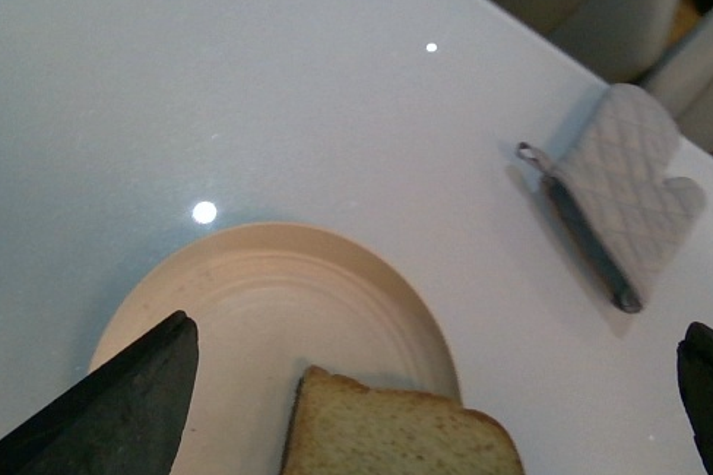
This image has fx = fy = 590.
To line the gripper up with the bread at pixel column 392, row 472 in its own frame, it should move 0.2 centimetres to the left and 20.7 centimetres down.
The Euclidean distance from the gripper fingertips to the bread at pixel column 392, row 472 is 24.0 centimetres.
